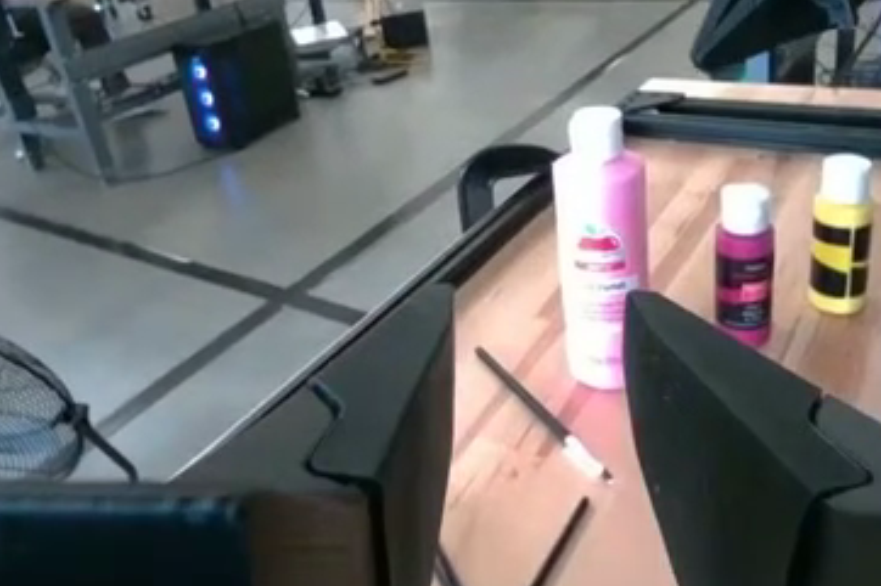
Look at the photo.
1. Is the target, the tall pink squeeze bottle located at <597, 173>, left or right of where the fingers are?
Right
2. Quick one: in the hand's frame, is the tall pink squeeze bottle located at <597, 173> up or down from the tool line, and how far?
7.1 centimeters down
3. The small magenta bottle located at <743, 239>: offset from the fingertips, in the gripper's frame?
14.5 centimeters to the right, 11.9 centimeters down, 32.1 centimeters forward
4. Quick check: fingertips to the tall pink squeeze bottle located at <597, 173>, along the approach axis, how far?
Roughly 29.5 centimeters
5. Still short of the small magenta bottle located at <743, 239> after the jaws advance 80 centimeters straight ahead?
No
